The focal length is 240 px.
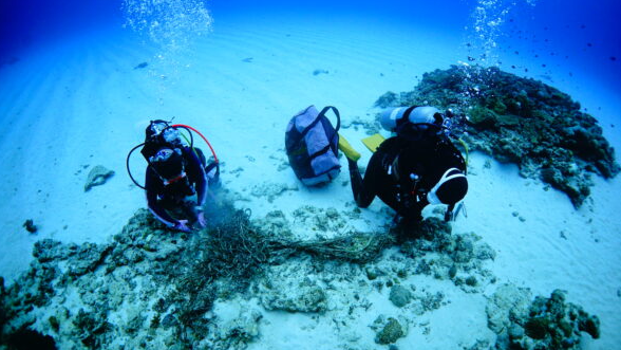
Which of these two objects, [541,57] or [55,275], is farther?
[541,57]

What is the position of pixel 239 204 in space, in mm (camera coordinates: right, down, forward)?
(-1358, 567, 4570)

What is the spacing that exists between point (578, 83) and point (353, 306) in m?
22.8

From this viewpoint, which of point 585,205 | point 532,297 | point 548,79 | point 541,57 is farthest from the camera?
point 541,57

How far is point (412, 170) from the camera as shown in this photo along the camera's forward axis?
2.82 m

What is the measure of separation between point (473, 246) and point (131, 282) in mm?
5306

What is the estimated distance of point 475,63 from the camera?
43.5ft

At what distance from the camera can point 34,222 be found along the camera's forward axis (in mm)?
4832

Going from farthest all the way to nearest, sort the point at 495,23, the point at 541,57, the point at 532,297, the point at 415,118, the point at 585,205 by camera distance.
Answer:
the point at 495,23, the point at 541,57, the point at 585,205, the point at 532,297, the point at 415,118

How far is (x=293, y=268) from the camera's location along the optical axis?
3.54m

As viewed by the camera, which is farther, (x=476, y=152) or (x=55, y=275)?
(x=476, y=152)

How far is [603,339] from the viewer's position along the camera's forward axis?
3132 mm

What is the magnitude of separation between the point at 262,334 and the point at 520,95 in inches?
347

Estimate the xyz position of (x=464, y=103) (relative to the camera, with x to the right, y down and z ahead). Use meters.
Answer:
(4.48, -2.09, 6.99)

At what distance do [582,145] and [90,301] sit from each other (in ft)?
35.3

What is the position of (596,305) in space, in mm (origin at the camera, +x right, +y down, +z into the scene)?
(4215, 1920, 3518)

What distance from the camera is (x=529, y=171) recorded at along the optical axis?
535cm

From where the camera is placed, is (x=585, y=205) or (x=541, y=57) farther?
(x=541, y=57)

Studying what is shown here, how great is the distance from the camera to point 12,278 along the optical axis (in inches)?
154

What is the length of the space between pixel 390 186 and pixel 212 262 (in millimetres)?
2791

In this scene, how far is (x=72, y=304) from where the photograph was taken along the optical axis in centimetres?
343

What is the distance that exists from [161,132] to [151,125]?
0.28 meters

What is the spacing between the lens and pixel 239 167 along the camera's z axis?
17.8 ft
